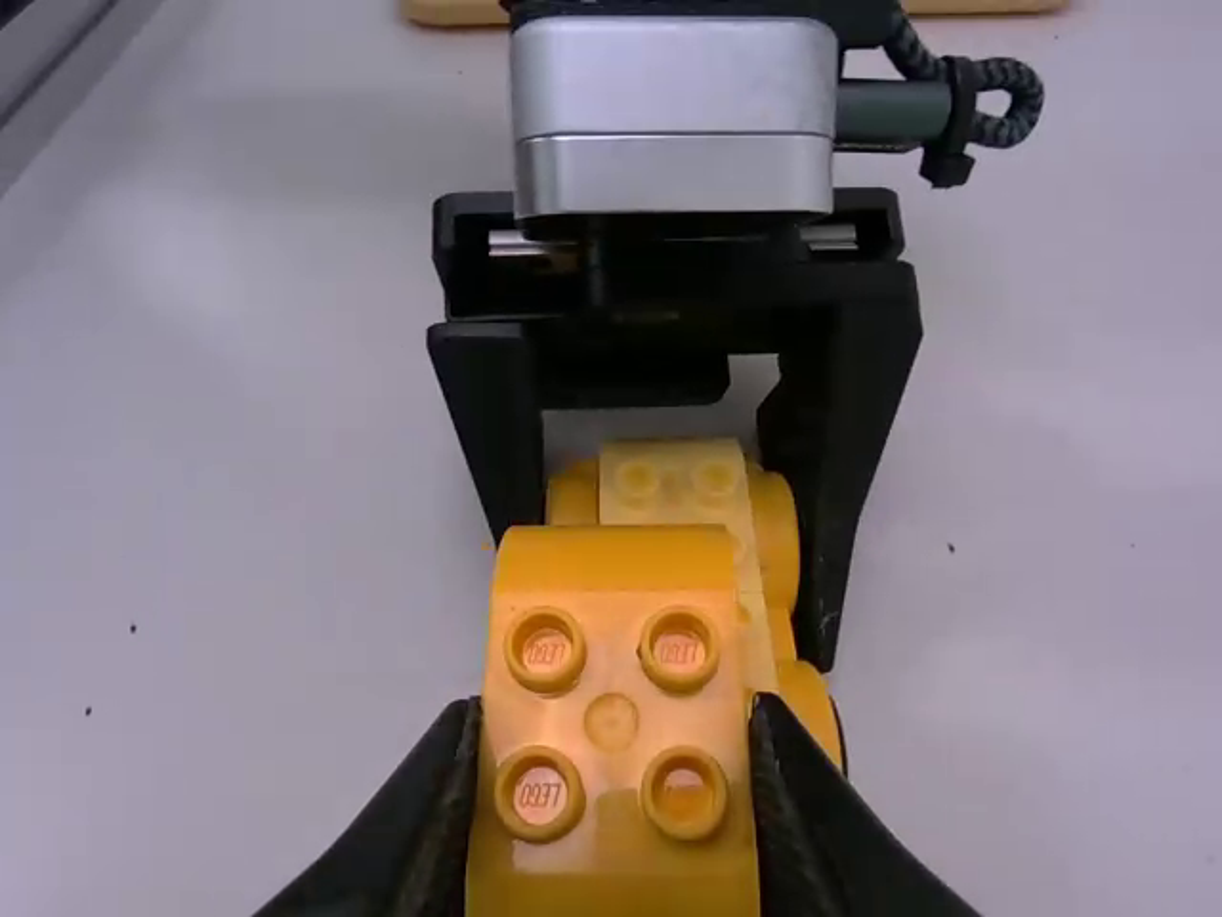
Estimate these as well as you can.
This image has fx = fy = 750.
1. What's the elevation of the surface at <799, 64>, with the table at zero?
Relative to the table, the height of the surface at <799, 64> is 12.3 centimetres.
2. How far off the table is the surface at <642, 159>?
Relative to the table, the height of the surface at <642, 159> is 11.3 centimetres.
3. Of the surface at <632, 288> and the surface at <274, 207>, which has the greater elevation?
The one that's higher is the surface at <632, 288>.
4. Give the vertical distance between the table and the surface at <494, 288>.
Measured up from the table, the surface at <494, 288> is at 6.5 centimetres.
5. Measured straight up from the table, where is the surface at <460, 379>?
The surface at <460, 379> is 6.4 centimetres above the table.
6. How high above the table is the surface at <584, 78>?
The surface at <584, 78> is 12.1 centimetres above the table.
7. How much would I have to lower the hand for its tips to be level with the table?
The fingertips are 7.0 centimetres off the table.
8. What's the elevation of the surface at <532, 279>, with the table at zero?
Measured up from the table, the surface at <532, 279> is at 6.6 centimetres.
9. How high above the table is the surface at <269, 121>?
The surface at <269, 121> is 0.0 centimetres above the table.
